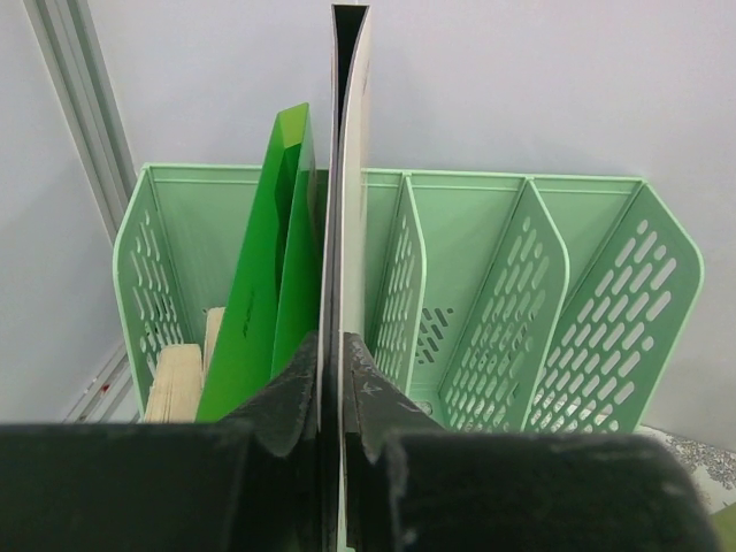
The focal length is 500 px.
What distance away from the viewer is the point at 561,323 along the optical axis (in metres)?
0.43

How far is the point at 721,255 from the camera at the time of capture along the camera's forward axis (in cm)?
36.9

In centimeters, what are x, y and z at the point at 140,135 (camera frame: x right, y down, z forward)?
(-20.1, -12.4, 42.5)

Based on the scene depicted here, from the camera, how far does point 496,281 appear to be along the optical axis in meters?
0.37

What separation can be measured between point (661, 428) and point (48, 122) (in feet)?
2.09

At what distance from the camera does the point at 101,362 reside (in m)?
0.53

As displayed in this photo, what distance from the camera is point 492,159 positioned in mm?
361

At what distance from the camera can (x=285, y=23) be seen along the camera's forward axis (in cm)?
32.7

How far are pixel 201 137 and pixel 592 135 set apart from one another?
11.80 inches

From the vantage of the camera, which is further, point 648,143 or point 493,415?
point 493,415

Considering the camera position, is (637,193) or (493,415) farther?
(493,415)

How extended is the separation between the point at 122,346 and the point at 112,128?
26.0 centimetres

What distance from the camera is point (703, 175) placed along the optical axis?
0.33 metres

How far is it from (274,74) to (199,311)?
0.18m

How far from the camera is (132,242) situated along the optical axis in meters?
0.27

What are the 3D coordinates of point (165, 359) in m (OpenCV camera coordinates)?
(-0.120, 0.049, 0.284)

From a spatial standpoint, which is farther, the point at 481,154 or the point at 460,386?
the point at 460,386

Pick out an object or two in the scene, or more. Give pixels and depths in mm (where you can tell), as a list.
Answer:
- bright green folder [270, 276]
- desk [707, 460]: 500 mm
- thin board [347, 173]
